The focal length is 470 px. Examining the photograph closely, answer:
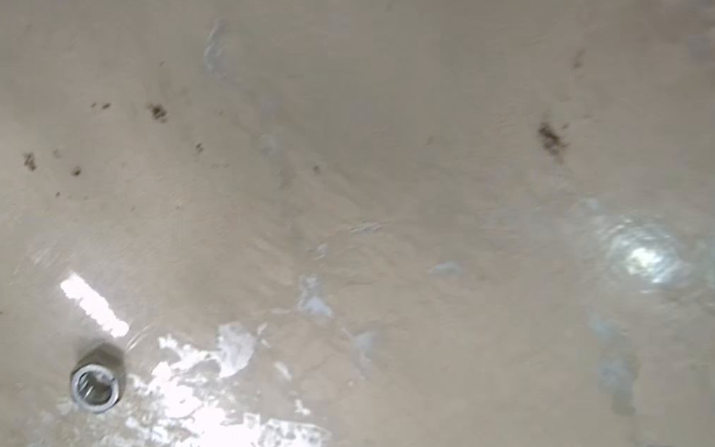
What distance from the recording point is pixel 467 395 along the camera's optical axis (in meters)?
0.192

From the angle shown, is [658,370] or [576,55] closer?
[576,55]

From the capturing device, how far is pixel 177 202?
0.157 metres

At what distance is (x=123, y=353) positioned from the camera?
0.517ft

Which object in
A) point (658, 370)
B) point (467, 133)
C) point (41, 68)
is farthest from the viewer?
point (658, 370)

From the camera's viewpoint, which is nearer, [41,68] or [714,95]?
[41,68]

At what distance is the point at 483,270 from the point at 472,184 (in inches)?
1.14

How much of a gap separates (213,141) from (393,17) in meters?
0.069

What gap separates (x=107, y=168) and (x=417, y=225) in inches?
4.34

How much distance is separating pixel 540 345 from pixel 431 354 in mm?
39

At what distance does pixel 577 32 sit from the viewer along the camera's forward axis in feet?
0.600

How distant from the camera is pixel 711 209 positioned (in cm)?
20.2

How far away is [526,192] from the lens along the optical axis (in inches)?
7.33

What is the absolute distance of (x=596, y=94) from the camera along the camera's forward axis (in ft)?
0.614

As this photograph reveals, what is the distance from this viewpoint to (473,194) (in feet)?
0.597

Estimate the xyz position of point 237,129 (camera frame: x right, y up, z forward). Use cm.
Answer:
(-4.1, 3.0, 15.9)

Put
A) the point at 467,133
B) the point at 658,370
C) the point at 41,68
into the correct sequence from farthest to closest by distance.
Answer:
the point at 658,370 → the point at 467,133 → the point at 41,68

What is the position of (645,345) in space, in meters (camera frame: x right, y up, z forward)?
(0.098, -0.042, 0.205)

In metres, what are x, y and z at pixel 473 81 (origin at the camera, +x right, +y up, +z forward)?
(0.034, 0.043, 0.177)

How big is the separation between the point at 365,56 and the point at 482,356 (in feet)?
0.357

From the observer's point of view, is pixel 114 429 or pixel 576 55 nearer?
pixel 114 429

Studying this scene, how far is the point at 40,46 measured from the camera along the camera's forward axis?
5.49 inches

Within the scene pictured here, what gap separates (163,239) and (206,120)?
0.042 meters
